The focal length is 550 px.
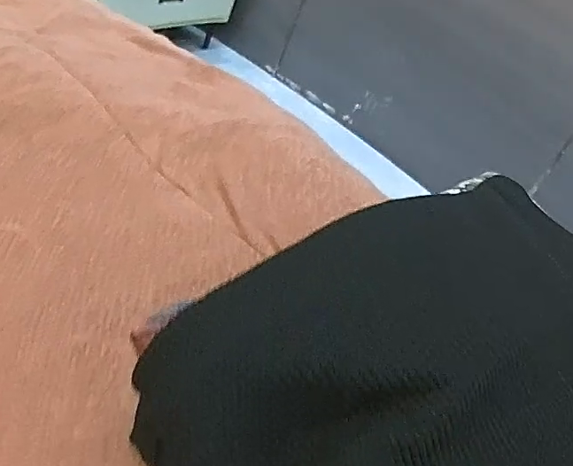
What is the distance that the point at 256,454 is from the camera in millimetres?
131

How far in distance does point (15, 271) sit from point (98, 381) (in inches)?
2.25

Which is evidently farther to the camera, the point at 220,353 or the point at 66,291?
the point at 66,291

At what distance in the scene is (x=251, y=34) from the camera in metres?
1.406

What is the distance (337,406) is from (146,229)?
0.455 ft

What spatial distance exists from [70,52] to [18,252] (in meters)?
0.199

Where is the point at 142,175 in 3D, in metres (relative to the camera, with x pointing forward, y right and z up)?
(0.266, -0.071, 0.031)

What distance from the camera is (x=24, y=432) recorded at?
0.511 ft

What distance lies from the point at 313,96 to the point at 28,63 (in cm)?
107.0

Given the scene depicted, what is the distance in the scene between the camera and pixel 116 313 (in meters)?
0.203

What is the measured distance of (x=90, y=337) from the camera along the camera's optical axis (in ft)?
0.628

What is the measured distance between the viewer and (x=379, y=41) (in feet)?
3.836

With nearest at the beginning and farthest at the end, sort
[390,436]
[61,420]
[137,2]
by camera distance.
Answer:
[390,436] < [61,420] < [137,2]

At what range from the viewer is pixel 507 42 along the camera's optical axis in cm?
98.3

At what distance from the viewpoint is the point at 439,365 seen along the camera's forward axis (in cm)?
13.9

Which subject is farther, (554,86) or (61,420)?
(554,86)

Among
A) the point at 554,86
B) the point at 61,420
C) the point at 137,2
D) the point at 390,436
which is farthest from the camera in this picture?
the point at 137,2

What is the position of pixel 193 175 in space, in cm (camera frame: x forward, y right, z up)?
(27.6, -4.7, 3.0)

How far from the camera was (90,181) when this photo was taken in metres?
0.249

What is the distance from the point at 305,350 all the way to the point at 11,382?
0.340 feet

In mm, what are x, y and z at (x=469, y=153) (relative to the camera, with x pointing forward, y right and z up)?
(1107, 374, 181)

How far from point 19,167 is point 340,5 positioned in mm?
1121
